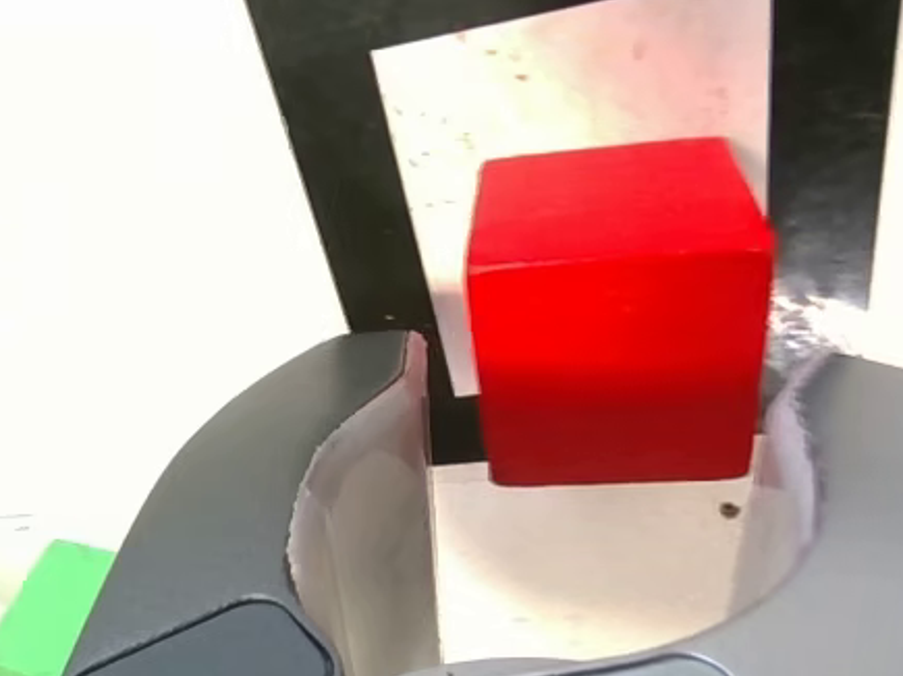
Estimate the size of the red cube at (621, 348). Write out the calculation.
True span ~ 5.4 cm
Opposite edges: (616, 148), (625, 481)
Span in the image = sqrt((625 - 616)**2 + (481 - 148)**2) = 333 px
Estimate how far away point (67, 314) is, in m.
0.169
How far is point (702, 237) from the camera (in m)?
0.105
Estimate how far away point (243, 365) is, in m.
0.172
